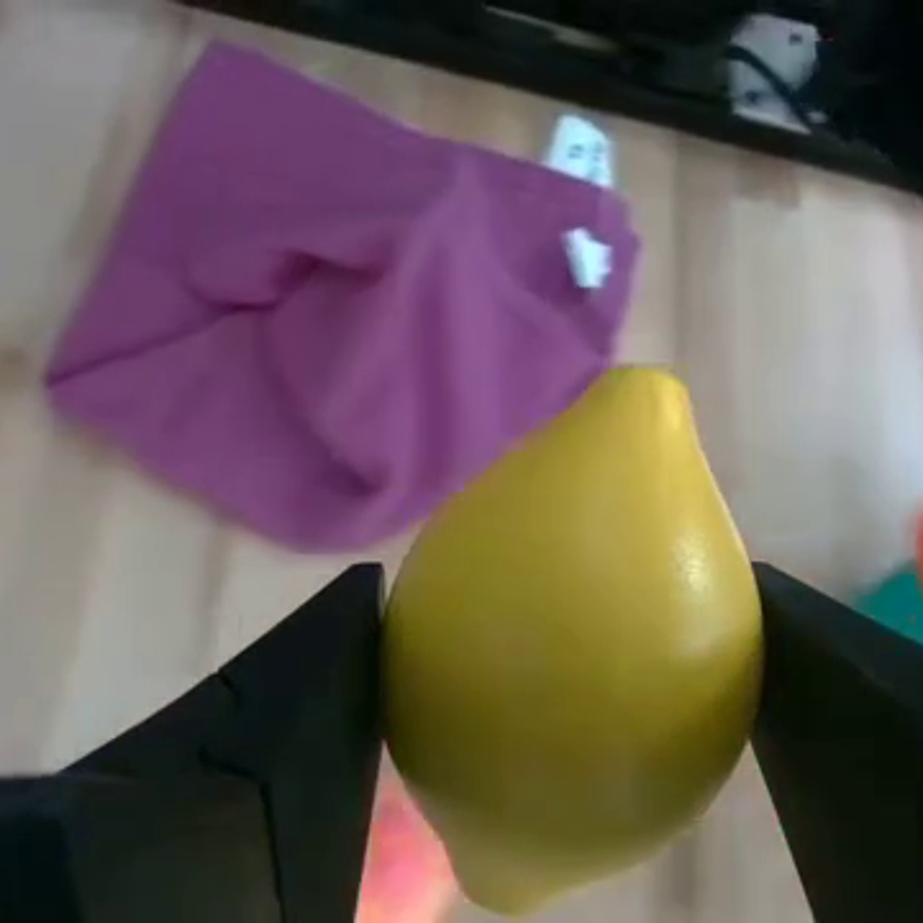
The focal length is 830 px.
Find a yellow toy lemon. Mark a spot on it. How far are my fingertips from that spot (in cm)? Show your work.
Where the fingertips would meet: at (582, 599), depth ~ 10.9 cm
Yellow toy lemon: at (570, 680), depth ~ 8.3 cm
Ahead = object depth - fingertip depth = 8.3 - 10.9 = -2.6 cm
Right of the fingertips ~ -0.4 cm
Down from the fingertips ~ 0.4 cm
Total distance = sqrt(ahead**2 + right**2 + down**2) = sqrt((-2.6)**2 + (-0.4)**2 + 0.4**2) = 2.7 cm
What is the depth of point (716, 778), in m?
0.091
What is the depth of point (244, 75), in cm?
37.3
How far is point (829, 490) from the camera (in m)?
0.404
